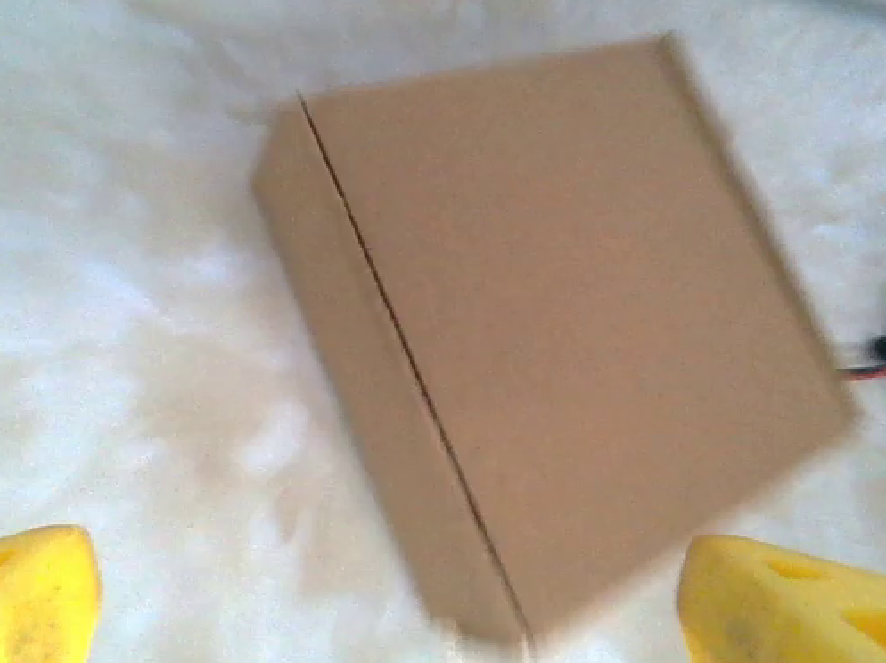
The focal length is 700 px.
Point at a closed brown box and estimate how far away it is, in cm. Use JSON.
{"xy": [573, 325], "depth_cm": 19.8}
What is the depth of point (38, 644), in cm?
8.0
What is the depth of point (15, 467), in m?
0.183
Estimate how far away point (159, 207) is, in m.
0.214
